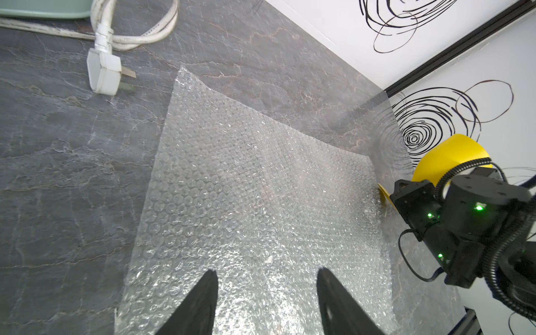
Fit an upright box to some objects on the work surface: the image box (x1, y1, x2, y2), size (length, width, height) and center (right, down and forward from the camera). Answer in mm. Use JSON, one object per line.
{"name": "white power plug", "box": [87, 48, 122, 95], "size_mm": [27, 24, 34], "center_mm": [-148, -76, 167]}

